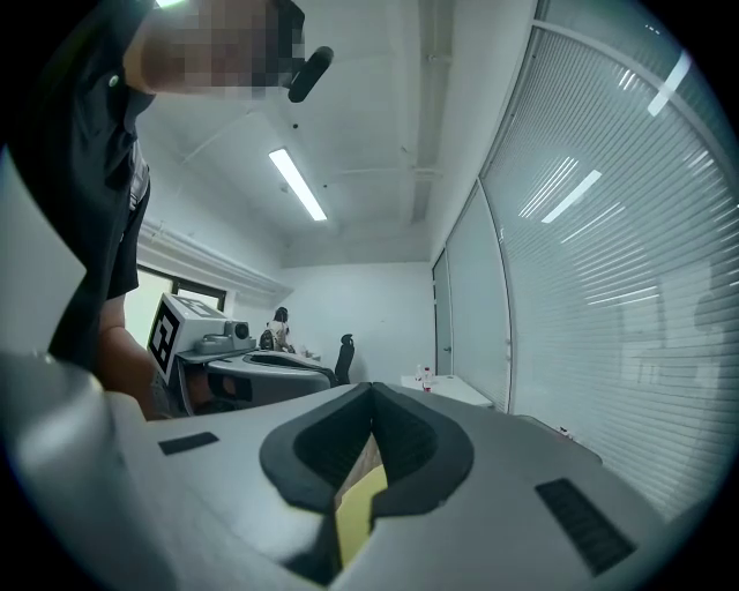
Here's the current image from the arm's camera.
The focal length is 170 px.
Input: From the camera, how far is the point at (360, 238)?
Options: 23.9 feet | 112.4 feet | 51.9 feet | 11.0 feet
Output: 11.0 feet
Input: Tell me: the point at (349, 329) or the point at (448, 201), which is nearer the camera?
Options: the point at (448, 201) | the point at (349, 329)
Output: the point at (448, 201)
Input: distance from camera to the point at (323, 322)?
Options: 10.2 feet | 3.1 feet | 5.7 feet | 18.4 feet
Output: 10.2 feet
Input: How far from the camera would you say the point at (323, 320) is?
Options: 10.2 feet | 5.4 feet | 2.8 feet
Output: 10.2 feet
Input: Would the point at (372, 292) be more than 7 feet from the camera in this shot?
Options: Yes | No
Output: Yes
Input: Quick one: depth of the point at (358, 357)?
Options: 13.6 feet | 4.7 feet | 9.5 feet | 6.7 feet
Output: 9.5 feet
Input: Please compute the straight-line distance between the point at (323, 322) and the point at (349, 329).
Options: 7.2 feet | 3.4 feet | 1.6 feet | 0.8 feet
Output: 1.6 feet
